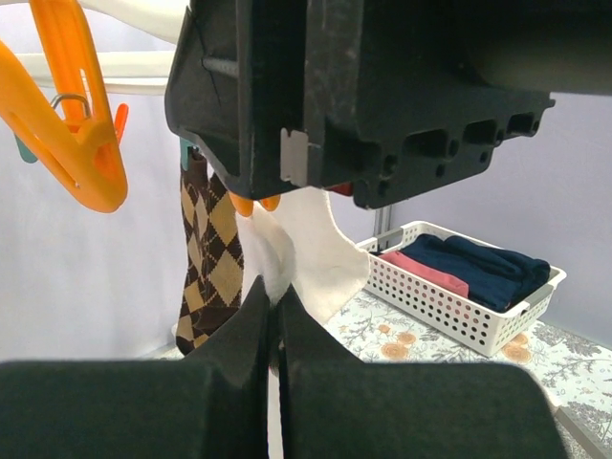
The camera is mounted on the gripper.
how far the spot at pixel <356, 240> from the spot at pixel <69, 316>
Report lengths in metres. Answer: 0.608
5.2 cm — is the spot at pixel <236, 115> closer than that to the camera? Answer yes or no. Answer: no
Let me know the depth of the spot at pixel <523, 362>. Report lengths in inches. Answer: 24.3
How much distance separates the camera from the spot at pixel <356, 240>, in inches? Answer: 37.3
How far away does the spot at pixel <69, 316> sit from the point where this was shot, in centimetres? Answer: 52.6
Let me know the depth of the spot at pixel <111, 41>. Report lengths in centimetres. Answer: 47.5
